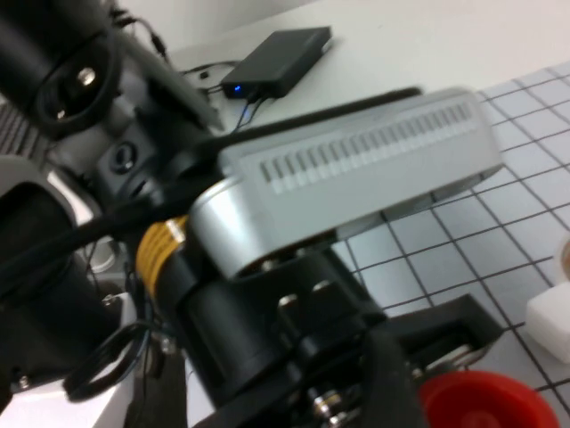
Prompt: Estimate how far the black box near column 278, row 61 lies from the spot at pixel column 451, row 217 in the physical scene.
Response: 0.446 metres.

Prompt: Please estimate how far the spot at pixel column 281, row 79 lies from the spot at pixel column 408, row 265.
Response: 0.417 metres.

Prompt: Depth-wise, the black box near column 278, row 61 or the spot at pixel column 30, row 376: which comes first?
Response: The spot at pixel column 30, row 376.

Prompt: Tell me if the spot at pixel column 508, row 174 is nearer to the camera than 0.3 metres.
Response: Nope.

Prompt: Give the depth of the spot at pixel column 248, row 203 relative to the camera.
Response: 0.140 metres.

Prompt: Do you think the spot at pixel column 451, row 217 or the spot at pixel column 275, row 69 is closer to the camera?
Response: The spot at pixel column 451, row 217.

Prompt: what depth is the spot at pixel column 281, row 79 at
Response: 0.758 metres.

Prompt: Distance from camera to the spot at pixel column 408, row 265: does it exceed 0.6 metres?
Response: Nope.

